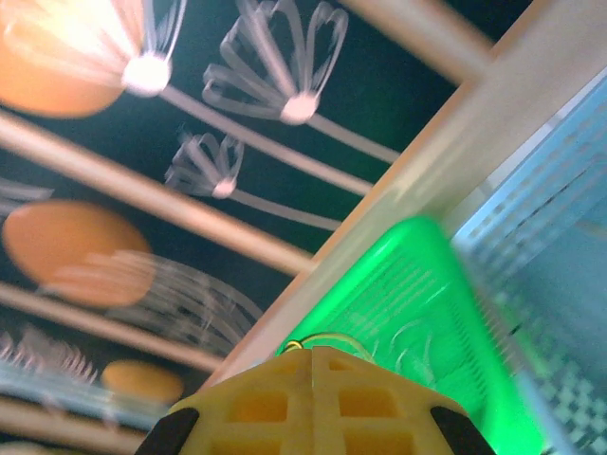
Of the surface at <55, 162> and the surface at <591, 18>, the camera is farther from the surface at <55, 162>.
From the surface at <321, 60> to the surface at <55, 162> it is 36.5cm.
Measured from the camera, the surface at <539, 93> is 40.0cm away.
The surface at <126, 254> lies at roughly 58.4cm from the camera.
